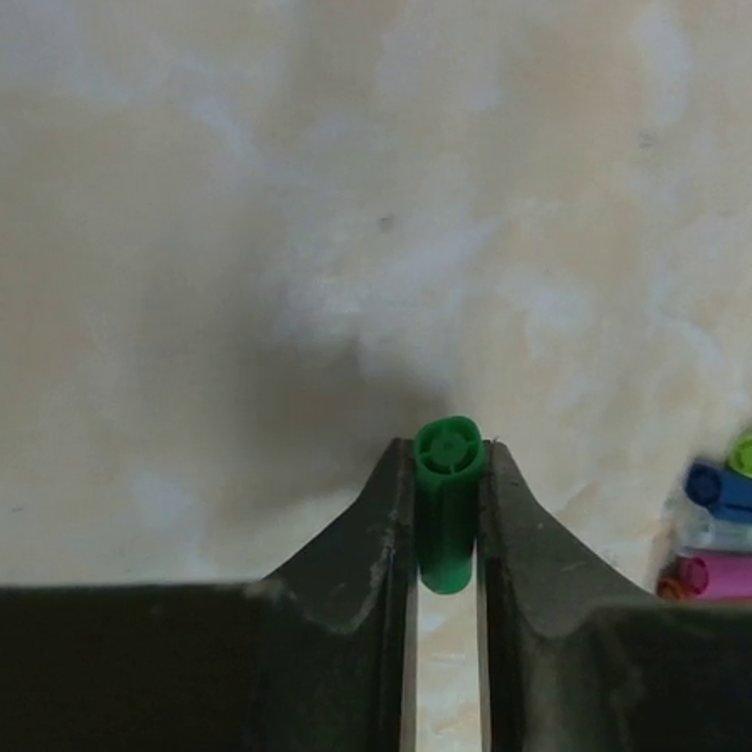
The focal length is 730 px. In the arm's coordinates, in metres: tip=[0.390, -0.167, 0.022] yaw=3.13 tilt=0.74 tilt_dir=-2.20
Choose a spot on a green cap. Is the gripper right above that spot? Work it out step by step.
Green cap: pixel (445, 526)
Where the gripper would land: (432, 446)
Error right in the image ≈ -0.010 m
Error up in the image ≈ -0.004 m
Image right, in the arm's axes = (cos(yaw), sin(yaw)) = (cos(3.13), sin(3.13)) = (-1.000, 0.012)
Image up, in the arm's axes = (-sin(yaw), cos(yaw)) = (-0.012, -1.000)
Move = error right * image right + error up * image up = -0.010 * (-1.000, 0.012) + (-0.004) * (-0.012, -1.000) = (0.010, 0.004) m
New position = tip + move = (0.390, -0.167) + (0.010, 0.004) = (0.400, -0.163) m
Length of the move = sqrt(0.010^2 + 0.004^2) = 0.011 m
Lined up (within 0.02 m)? 0.011 < 0.02, so yes
